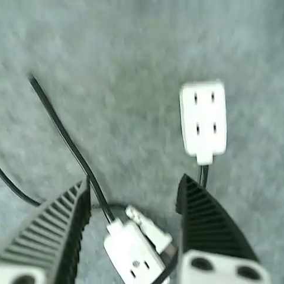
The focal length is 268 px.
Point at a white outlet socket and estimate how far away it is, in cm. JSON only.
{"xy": [203, 121], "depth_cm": 18.7}
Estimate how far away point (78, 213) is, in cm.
10.1
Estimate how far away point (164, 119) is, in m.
0.206
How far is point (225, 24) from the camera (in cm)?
19.9
